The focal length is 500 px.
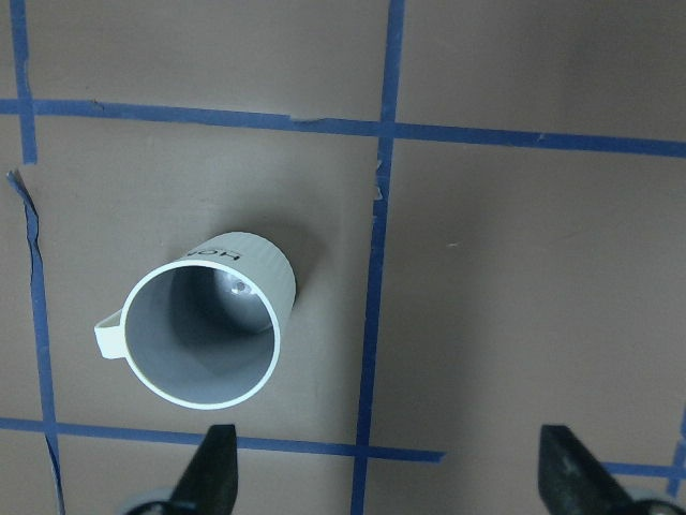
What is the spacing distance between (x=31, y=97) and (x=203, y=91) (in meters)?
0.11

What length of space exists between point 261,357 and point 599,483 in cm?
22.3

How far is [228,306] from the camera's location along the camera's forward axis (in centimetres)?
35.4

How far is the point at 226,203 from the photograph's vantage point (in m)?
0.34

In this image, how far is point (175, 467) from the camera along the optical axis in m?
0.39

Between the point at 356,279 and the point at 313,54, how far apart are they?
150mm

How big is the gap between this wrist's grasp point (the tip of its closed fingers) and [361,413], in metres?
0.22

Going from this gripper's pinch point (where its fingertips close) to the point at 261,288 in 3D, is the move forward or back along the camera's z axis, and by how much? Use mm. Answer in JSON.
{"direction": "forward", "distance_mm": 93}

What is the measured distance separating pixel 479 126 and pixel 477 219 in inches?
2.40

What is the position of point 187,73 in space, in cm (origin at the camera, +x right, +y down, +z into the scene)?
(-10.2, -11.9, 31.9)

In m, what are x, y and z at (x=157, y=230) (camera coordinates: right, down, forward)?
(-0.130, -0.020, 0.343)

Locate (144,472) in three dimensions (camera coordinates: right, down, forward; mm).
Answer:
(-158, 167, 388)

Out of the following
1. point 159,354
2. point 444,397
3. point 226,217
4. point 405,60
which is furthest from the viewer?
point 444,397

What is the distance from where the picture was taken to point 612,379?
361 mm

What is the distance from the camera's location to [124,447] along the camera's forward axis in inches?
15.11

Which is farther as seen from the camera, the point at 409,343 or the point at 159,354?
the point at 409,343

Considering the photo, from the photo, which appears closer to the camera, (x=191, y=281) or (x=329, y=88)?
(x=329, y=88)

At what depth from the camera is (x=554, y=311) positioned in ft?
1.15

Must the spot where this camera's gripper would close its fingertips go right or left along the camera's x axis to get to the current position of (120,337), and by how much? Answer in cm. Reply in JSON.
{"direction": "left", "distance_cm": 12.9}

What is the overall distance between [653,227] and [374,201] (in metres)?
0.19

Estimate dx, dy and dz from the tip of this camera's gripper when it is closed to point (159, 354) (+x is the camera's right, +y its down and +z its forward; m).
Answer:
(-0.118, -0.004, 0.122)

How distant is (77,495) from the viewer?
395mm

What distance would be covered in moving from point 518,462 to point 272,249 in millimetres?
247

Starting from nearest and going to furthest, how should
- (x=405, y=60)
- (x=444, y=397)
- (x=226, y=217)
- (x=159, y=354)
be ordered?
(x=159, y=354) < (x=405, y=60) < (x=226, y=217) < (x=444, y=397)

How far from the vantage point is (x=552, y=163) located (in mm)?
326

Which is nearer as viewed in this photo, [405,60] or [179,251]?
[405,60]

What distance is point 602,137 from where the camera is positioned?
32.2cm
